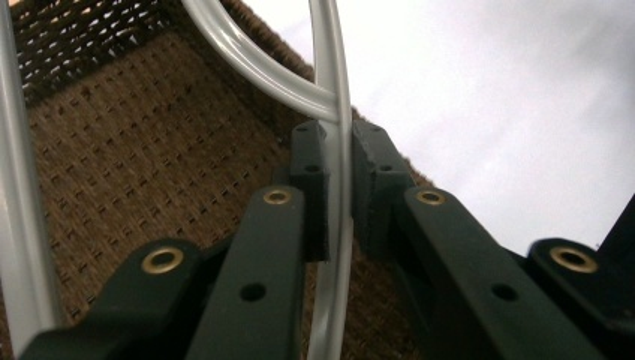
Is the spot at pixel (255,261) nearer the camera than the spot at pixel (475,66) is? yes
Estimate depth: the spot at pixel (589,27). Maybe 38.6 cm.
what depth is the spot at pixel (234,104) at Around 29.6 cm.
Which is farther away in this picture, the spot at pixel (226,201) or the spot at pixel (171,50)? It's the spot at pixel (171,50).
